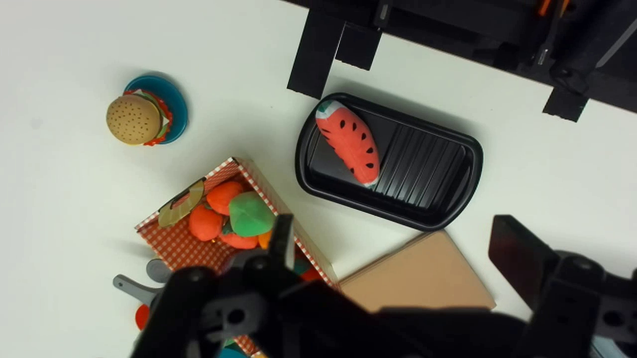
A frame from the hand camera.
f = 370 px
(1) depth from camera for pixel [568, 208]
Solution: 21.3 in
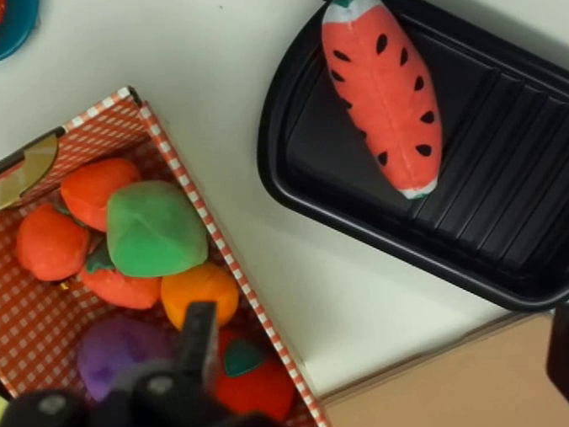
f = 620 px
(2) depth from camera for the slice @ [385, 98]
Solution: 14.6 in
